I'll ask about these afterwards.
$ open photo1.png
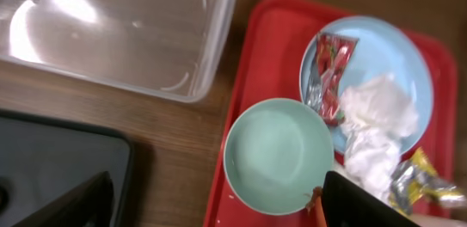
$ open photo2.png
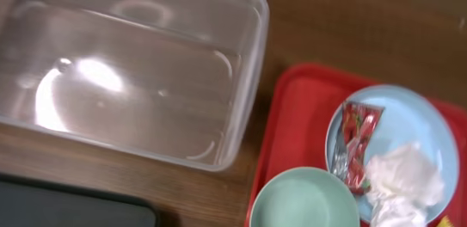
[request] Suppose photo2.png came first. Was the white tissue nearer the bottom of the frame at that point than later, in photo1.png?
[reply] yes
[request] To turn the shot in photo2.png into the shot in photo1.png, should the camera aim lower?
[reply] yes
